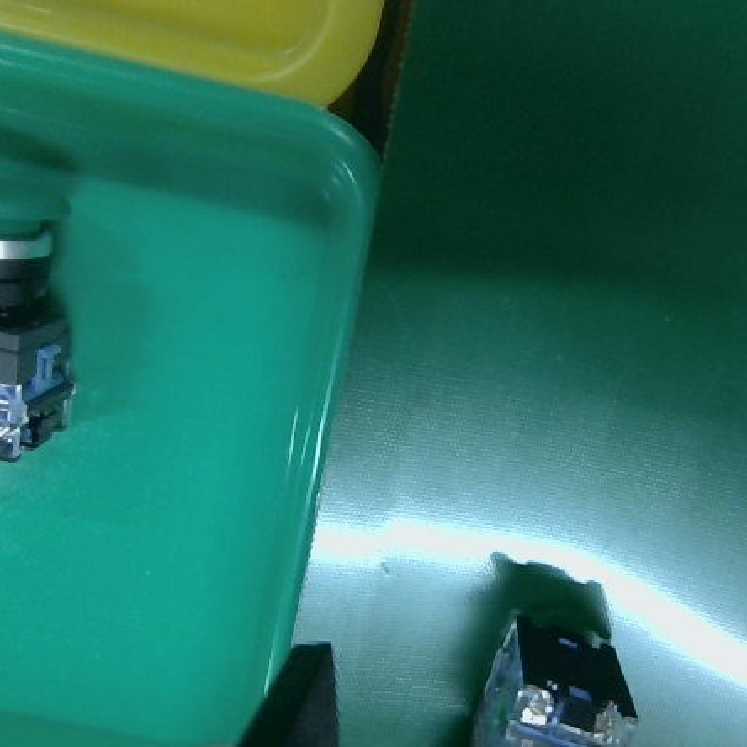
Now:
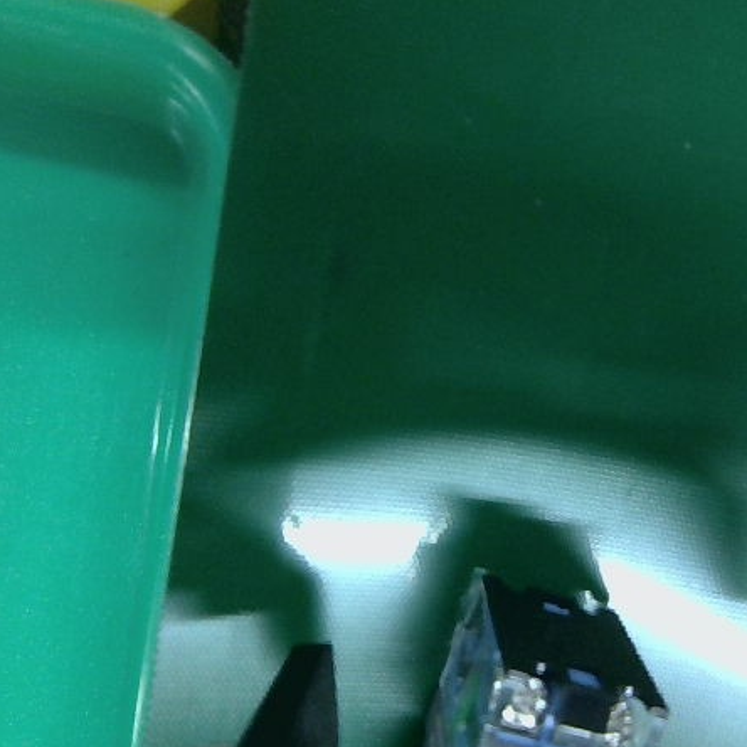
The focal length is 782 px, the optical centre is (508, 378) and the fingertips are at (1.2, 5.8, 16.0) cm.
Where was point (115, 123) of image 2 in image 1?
[281, 182]
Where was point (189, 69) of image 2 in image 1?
[341, 149]
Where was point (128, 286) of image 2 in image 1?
[282, 304]
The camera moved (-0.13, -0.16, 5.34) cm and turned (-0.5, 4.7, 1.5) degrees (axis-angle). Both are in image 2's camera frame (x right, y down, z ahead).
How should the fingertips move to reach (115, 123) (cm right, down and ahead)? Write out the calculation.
Match in image 1: (281, 182)
Lens distortion: small
Without the rotation = (281, 182) rotated by (0.5, -4.7, -1.5) degrees = (204, 176)
Parallax in x = 204 − 115 = 89 px
Pixels from centre = 204 − 508 = -304 px
Depth = (focal length × move right − pixels from centre × move ahead) / parallax = (782 × (-0.13) − (-304) × 5.34) / 89 = (-101.66 − (-1623.36)) / 89 = 1521.7 / 89 = 17.1 cm
Right of the camera = (x − centre x) × depth / focal length = (115 − 508) × 17.1 / 782 = -8.6 cm
Down from the camera = (y − centre y) × depth / focal length = (123 − 378) × 17.1 / 782 = -5.6 cm
Offset = (right, down, depth) − fingertips = (-8.6, -5.6, 17.1) − (1.2, 5.8, 16.0) = (-9.8, -11.4, 1.1) cm
Between the fingers? no
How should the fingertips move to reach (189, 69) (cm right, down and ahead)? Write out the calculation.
Match in image 1: (341, 149)
Lens distortion: small
Without the rotation = (341, 149) rotated by (0.5, -4.7, -1.5) degrees = (266, 142)
Parallax in x = 266 − 189 = 77 px
Pixels from centre = 266 − 508 = -242 px
Depth = (focal length × move right − pixels from centre × move ahead) / parallax = (782 × (-0.13) − (-242) × 5.34) / 77 = (-101.66 − (-1292.28)) / 77 = 1190.62 / 77 = 15.5 cm
Right of the camera = (x − centre x) × depth / focal length = (189 − 508) × 15.5 / 782 = -6.3 cm
Down from the camera = (y − centre y) × depth / focal length = (69 − 378) × 15.5 / 782 = -6.1 cm
Offset = (right, down, depth) − fingertips = (-6.3, -6.1, 15.5) − (1.2, 5.8, 16.0) = (-7.5, -11.9, -0.5) cm
Between the fingers? no
